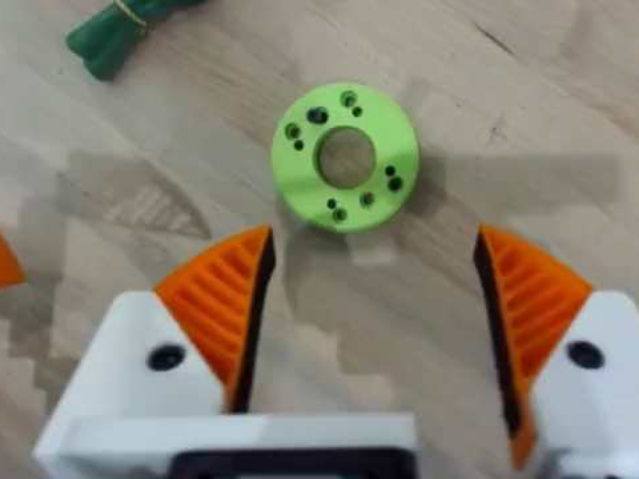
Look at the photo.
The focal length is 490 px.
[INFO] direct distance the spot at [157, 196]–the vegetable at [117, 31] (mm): 101
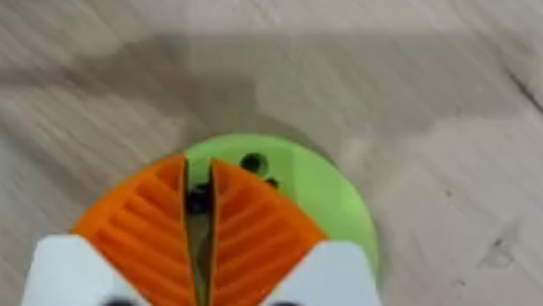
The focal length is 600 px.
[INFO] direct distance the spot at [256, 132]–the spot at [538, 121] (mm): 103
